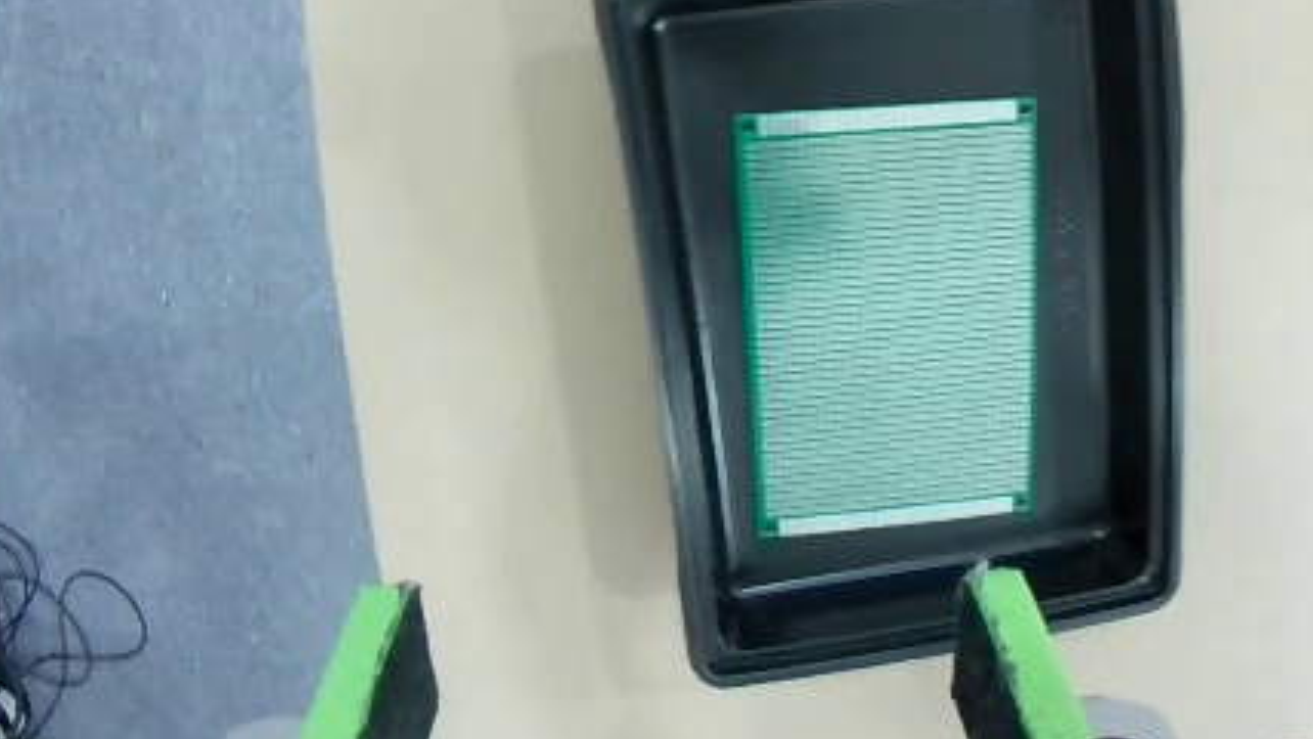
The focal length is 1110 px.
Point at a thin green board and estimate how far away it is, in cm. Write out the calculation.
Position in the image: (894, 213)
Edge pixels: (746, 326), (1033, 309)
Size in the image = √((1033 - 746)² + (326 - 309)²) = 288 px
True size ≈ 7.9 cm
Depth = focal length · true size / size in the image = 1110 · 7.9 / 288 = 30.4 cm
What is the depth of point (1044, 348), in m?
0.295
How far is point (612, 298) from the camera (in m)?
0.292
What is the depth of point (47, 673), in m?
1.304
